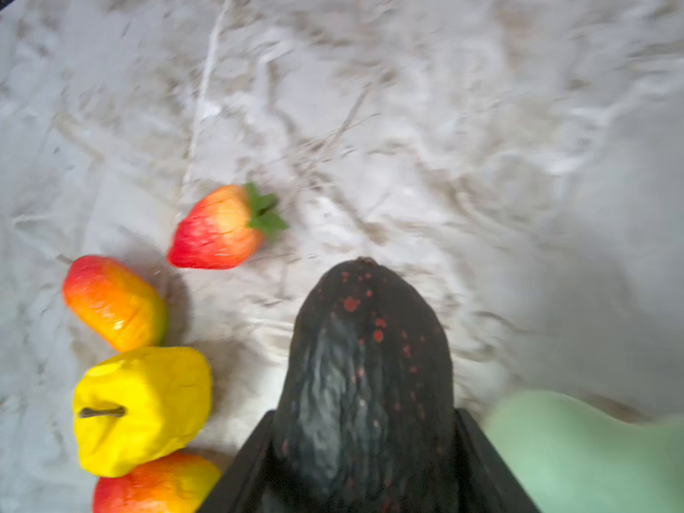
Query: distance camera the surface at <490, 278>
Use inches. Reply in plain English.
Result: From the viewpoint of this photo, the surface at <490, 278> is 8.6 inches away.
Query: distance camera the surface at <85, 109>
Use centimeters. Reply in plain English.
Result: From where the picture was taken, the surface at <85, 109> is about 31.7 centimeters away.
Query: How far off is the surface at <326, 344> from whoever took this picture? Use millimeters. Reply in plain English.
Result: The distance from the camera to the surface at <326, 344> is 78 millimeters.
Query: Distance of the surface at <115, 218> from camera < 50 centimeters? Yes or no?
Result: yes
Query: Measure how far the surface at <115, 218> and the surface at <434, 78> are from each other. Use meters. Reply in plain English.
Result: Straight-line distance, the surface at <115, 218> to the surface at <434, 78>: 0.284 meters.
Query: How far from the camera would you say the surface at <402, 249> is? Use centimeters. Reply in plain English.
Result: The surface at <402, 249> sits 23.4 centimeters from the camera.
